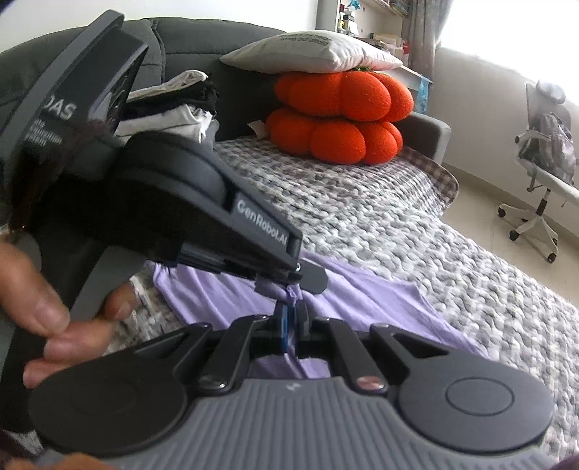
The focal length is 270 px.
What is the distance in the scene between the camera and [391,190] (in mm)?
542

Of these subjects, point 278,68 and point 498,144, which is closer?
point 278,68

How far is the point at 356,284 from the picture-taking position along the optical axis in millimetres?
255

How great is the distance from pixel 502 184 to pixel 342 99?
1.978m

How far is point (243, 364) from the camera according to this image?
68 mm

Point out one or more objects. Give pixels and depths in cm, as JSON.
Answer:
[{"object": "white pillow", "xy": [311, 51], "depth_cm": 48.4}]

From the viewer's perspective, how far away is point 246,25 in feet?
2.369

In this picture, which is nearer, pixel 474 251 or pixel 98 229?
pixel 98 229

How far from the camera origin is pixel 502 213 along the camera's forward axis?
57.05 inches

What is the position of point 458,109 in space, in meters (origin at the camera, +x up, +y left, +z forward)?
(1.054, -1.349, 1.666)

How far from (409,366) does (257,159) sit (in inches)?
22.91

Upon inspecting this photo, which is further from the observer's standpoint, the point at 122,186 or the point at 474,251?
the point at 474,251

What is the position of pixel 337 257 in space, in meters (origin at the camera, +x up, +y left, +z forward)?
(-0.019, -0.054, 0.307)

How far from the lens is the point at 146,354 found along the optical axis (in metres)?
0.065

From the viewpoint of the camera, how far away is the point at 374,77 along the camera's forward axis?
21.42 inches

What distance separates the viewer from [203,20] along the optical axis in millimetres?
635

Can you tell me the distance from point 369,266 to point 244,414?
268mm

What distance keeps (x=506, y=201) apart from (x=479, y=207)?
49.4 cm
